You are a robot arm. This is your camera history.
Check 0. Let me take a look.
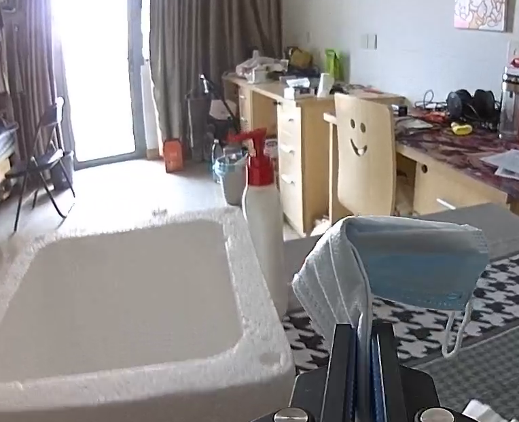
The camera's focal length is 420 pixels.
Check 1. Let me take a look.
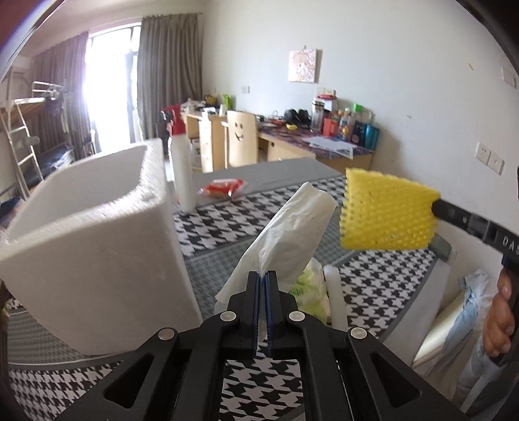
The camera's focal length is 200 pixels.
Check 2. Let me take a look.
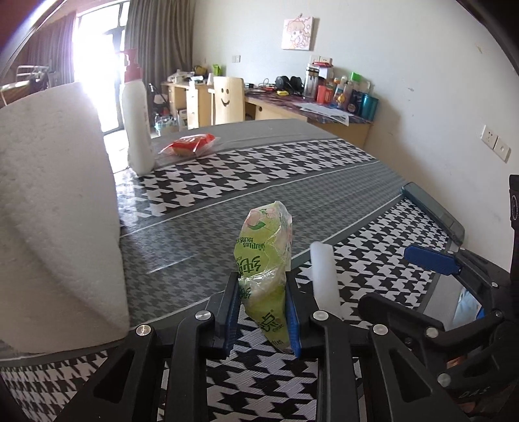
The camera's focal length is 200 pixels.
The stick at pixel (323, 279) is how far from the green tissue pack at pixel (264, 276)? Roughly 7.0cm.
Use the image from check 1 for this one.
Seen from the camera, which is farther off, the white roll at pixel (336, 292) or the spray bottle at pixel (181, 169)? The farther one is the spray bottle.
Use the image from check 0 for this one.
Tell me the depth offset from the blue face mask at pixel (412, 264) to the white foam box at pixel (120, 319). 16.4cm.
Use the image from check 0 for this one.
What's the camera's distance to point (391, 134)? It's 109.6cm away.
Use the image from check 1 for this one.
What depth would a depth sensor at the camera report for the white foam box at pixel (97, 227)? Depth: 7.6cm.
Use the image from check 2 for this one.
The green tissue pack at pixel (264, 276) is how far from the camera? Maybe 10.7cm.
